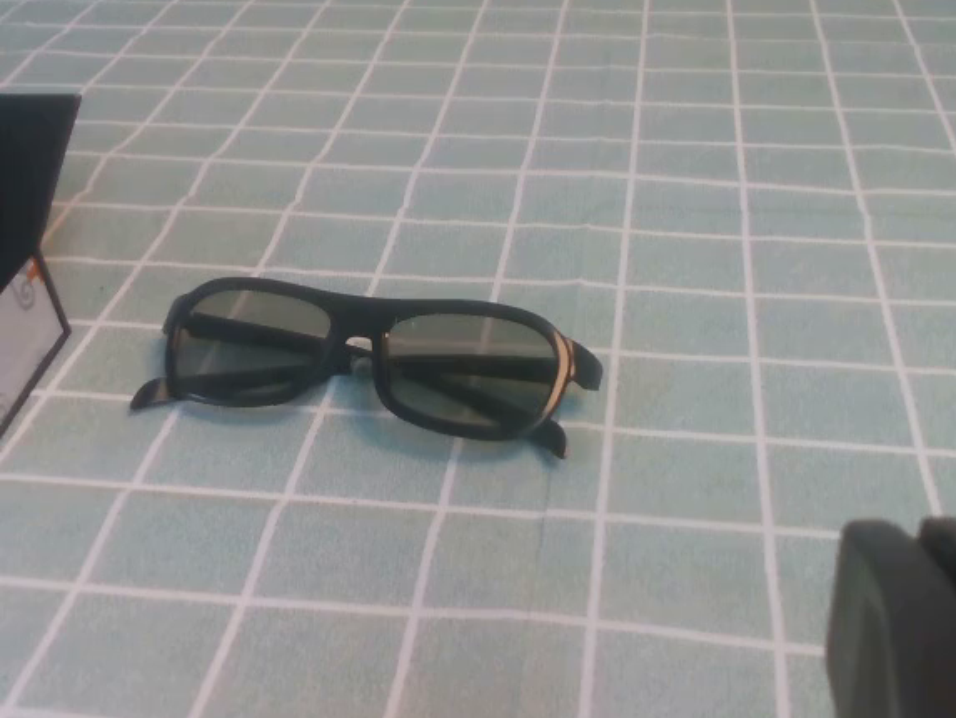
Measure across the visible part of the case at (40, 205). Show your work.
True span ≈ 9.8 cm
Endpoints: (40, 94), (40, 378)
Span in pixels = 378 − 94 = 284 px
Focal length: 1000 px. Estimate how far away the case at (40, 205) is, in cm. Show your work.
Distance = focal length × true span ÷ span in pixels = 1000 × 9.8 ÷ 284 = 34.5 cm
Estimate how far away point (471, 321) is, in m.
0.353
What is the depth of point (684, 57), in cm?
54.1
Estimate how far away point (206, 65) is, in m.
0.551
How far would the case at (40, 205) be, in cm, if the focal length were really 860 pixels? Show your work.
Distance = focal length × true span ÷ span in pixels = 860 × 9.8 ÷ 284 = 29.7 cm
